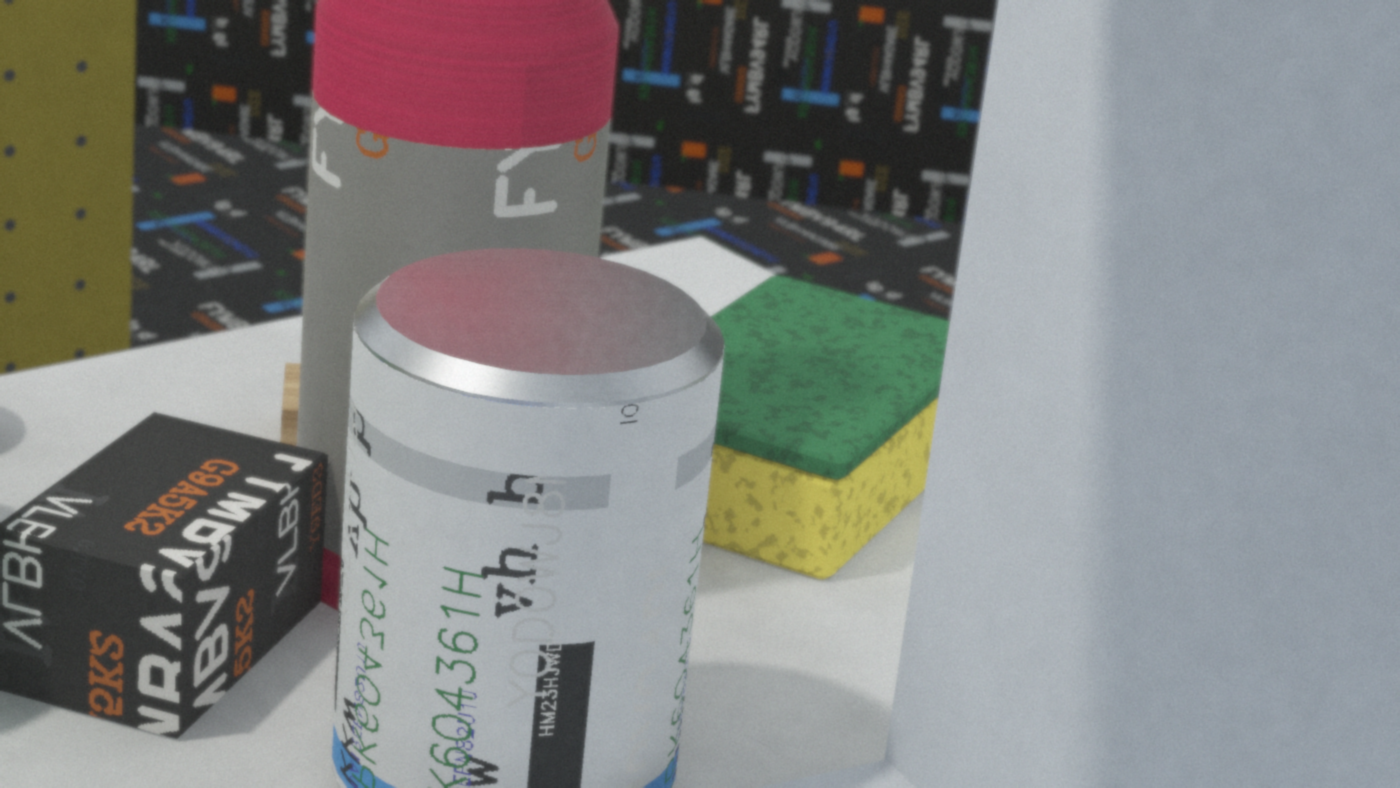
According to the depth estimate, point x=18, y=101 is 167.2 centimeters from the camera.
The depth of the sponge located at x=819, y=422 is 67.3 centimeters.
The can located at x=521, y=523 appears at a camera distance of 50.2 centimeters.
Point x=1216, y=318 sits 45.2 centimeters from the camera.
